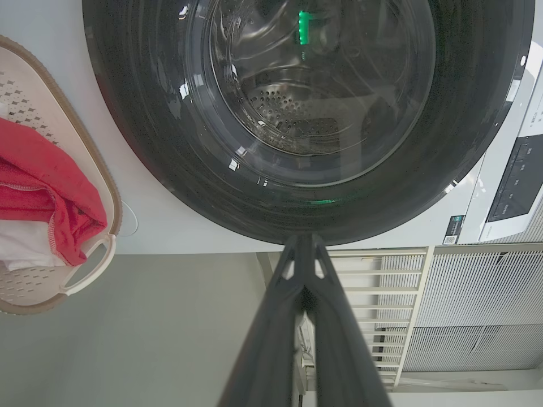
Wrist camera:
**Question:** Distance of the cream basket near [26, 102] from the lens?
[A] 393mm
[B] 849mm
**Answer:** [A] 393mm

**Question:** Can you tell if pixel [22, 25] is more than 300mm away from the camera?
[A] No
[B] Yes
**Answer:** [B] Yes

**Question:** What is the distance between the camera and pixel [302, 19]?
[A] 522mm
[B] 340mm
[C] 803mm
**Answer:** [B] 340mm

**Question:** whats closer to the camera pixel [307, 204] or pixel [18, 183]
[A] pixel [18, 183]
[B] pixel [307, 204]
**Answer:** [A] pixel [18, 183]

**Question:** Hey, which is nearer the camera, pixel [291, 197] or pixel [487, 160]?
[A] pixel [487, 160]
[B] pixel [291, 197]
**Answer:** [A] pixel [487, 160]

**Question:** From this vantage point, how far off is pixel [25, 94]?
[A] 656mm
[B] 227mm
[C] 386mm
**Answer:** [C] 386mm

